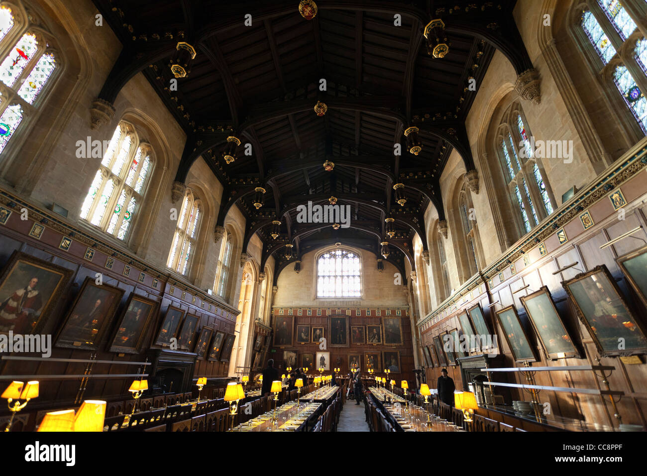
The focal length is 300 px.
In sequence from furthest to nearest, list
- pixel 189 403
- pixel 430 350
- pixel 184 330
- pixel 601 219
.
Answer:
pixel 430 350
pixel 184 330
pixel 189 403
pixel 601 219

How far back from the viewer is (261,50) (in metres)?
9.67

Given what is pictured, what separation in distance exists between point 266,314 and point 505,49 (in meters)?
19.2

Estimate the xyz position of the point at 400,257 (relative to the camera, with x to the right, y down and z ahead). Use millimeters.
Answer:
(5863, 1452, 22500)

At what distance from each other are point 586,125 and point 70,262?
1030 centimetres

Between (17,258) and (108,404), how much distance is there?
10.7 feet

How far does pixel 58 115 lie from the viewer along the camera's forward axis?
614 cm

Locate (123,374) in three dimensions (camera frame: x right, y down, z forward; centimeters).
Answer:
(-478, 326, 709)

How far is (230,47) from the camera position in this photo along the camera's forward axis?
905 cm

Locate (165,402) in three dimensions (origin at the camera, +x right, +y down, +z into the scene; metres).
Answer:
(-4.04, 4.21, 7.60)

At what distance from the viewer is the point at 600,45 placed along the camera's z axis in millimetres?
5430

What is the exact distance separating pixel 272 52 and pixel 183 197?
19.2ft

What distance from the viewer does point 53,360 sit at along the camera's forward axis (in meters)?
5.44

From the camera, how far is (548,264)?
6062 millimetres

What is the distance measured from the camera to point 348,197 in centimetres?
1619

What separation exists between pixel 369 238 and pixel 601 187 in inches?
728

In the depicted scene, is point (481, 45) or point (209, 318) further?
point (209, 318)

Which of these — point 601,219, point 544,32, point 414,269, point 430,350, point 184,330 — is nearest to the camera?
point 601,219

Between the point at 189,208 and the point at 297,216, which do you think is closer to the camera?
the point at 189,208

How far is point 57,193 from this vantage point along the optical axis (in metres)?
6.13

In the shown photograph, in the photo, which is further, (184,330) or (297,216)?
(297,216)

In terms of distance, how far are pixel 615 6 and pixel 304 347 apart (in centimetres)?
2073

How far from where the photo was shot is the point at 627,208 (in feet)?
14.0
